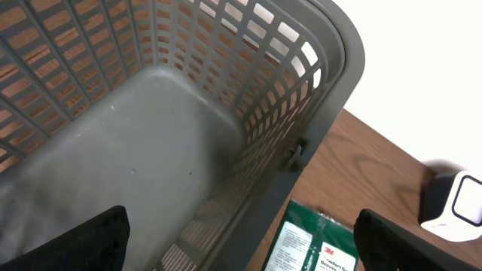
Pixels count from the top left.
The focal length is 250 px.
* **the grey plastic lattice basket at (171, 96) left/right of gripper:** left
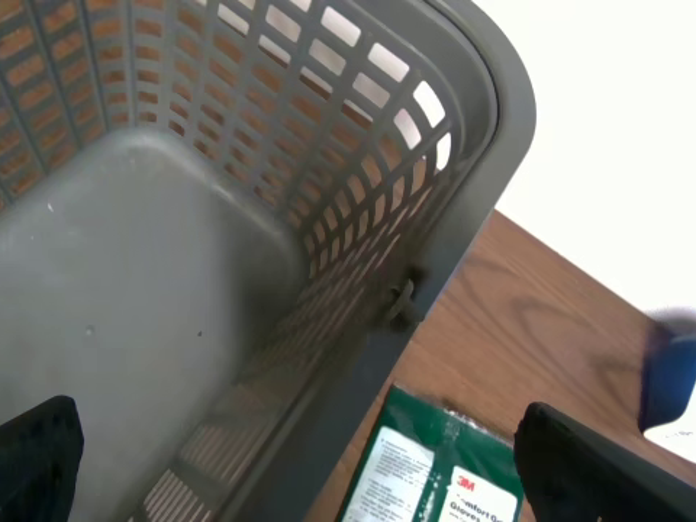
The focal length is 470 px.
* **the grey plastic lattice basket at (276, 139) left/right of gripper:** left
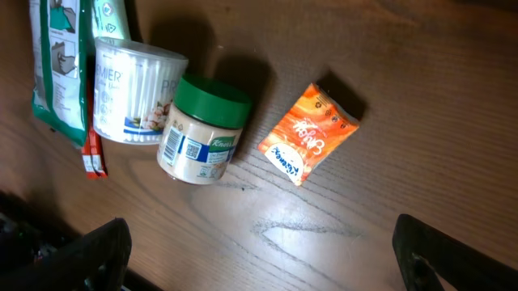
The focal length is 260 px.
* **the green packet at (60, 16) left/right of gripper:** left
